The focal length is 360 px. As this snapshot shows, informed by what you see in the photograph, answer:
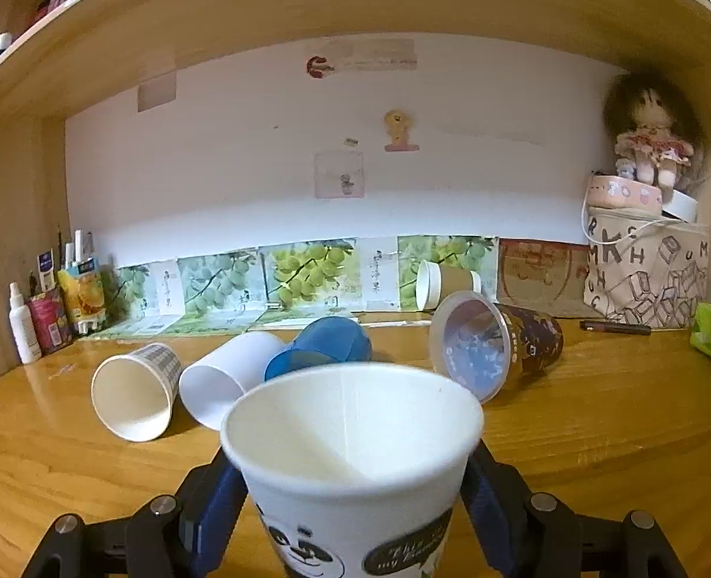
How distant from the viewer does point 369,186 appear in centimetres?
51.5

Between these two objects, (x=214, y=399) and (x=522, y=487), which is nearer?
(x=522, y=487)

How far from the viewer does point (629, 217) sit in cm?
37.3

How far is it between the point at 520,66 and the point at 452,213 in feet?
0.911

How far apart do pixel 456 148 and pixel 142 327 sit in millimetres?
567

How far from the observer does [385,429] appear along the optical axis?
0.377 ft

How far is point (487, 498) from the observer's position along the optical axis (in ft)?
0.245

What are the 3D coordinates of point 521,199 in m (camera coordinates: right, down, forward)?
(0.249, -0.141, 0.498)

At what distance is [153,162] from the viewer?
521mm

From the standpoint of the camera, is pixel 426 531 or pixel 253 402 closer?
pixel 426 531

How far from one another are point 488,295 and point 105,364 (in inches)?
19.94

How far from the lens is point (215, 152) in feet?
1.688

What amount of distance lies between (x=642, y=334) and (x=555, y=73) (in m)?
0.417

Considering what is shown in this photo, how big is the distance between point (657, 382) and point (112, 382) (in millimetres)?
495

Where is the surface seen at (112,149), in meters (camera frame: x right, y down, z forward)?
(-0.436, -0.272, 0.517)

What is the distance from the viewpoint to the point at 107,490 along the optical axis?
0.173m

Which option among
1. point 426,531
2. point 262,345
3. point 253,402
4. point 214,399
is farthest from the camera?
point 262,345

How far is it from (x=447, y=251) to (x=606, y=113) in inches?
15.00

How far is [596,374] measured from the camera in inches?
11.44

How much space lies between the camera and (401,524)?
0.068 m

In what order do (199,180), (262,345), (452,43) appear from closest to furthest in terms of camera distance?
(262,345)
(452,43)
(199,180)

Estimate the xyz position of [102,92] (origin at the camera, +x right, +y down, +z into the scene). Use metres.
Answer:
(-0.447, -0.375, 0.463)

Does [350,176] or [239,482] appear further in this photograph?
[350,176]
